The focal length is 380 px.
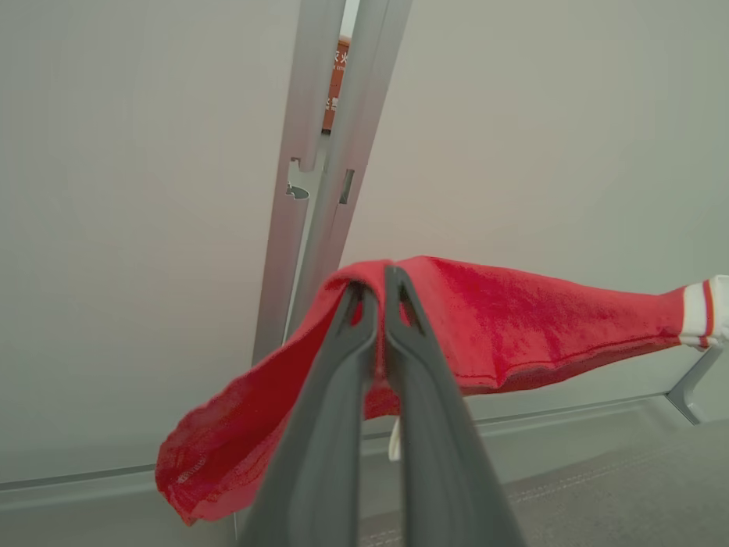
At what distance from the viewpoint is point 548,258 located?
1.608 ft

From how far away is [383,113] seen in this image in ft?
1.052

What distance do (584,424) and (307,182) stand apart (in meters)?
0.725

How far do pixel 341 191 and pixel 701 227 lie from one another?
561mm

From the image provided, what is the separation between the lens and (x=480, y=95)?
13.23 inches

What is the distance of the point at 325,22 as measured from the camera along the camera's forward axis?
0.268 meters

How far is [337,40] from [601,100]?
278 millimetres

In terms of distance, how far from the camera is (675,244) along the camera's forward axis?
0.558m

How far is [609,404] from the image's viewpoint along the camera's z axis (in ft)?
2.610

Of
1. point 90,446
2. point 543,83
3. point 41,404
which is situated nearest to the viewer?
point 543,83

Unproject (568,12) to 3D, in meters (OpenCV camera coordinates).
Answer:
(0.177, -0.226, 0.313)

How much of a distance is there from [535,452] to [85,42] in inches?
30.83

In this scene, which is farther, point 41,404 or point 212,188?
point 41,404

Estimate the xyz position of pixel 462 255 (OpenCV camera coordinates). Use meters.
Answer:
(0.114, -0.022, 0.443)

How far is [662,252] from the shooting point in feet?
1.828

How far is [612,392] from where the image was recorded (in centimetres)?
77.3

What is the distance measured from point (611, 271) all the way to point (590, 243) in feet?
0.289

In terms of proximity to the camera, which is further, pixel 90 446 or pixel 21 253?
pixel 90 446

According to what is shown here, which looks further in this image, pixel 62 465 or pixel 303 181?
pixel 62 465

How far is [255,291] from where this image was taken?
1.285 ft

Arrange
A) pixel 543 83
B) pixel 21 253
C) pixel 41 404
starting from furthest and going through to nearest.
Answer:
pixel 41 404 > pixel 543 83 > pixel 21 253

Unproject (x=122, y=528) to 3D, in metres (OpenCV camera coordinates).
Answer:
(-0.276, 0.292, 0.432)

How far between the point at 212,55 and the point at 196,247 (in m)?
0.160
